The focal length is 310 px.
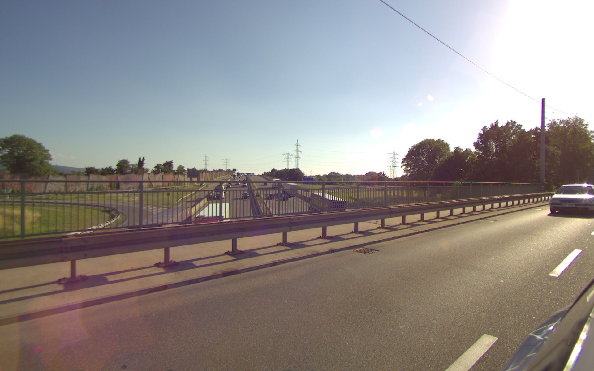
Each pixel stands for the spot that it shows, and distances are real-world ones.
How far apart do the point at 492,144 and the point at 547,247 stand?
1832 inches

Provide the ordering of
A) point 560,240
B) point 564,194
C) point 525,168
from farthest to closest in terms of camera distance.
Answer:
point 525,168 → point 564,194 → point 560,240

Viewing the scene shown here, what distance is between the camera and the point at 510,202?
65.4ft

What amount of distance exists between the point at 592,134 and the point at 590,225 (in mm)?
85708

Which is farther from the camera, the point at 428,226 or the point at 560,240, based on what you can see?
the point at 428,226

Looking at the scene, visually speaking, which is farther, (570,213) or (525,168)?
(525,168)

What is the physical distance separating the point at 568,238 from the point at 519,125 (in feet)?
155

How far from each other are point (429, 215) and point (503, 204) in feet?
25.7

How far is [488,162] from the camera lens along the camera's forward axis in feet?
147

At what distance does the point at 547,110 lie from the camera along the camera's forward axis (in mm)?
41617

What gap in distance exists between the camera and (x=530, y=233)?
8.92 metres

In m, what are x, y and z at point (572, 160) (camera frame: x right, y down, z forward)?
(67.86, -5.04, 74.69)

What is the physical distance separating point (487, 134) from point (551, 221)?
4158 cm

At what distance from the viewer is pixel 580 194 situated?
14.8m

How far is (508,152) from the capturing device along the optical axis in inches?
1837

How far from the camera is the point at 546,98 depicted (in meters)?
41.7

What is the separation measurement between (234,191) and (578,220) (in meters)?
12.9

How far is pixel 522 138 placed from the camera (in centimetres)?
4516

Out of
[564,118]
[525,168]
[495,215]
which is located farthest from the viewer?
[564,118]

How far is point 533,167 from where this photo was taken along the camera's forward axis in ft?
163

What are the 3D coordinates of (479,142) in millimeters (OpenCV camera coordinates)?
(28644, -5854, 47220)

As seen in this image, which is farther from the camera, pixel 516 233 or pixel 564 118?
pixel 564 118

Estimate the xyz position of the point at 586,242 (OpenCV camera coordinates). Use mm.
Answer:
(7235, 1436, 7575)
